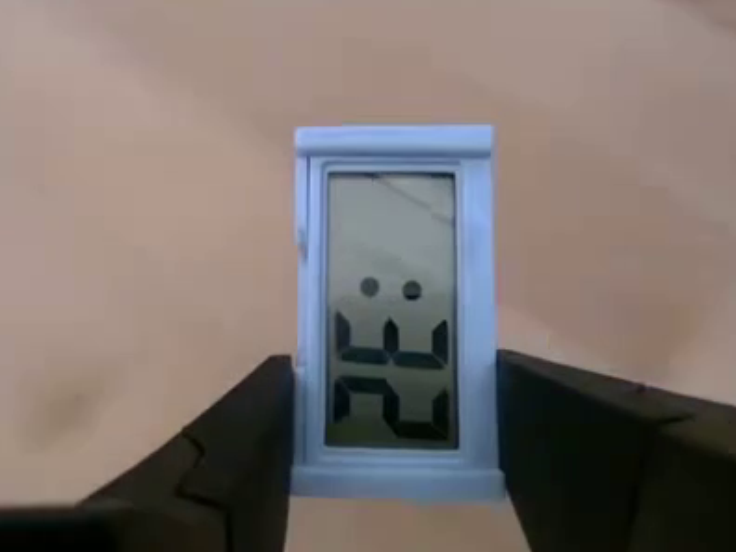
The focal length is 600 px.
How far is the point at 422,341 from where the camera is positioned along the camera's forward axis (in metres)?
0.099

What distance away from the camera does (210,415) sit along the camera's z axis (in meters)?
0.078

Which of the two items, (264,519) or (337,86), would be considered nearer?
(264,519)

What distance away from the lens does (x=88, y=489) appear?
149mm

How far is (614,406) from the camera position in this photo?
71mm

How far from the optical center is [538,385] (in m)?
0.084

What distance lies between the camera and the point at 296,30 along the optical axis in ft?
0.539

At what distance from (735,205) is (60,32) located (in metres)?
0.186

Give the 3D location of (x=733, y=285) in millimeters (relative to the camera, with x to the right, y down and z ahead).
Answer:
(90, 2, 153)

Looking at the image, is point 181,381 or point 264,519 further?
point 181,381

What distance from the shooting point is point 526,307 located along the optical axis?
6.04 inches

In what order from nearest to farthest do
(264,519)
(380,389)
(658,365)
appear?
(264,519)
(380,389)
(658,365)

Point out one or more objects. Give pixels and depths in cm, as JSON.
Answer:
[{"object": "small digit display", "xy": [391, 302], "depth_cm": 10.0}]

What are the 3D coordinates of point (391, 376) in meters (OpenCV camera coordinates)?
(0.004, 0.016, 0.099)

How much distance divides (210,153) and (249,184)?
14 millimetres

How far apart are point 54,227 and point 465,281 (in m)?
0.117

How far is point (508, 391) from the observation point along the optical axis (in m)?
0.091
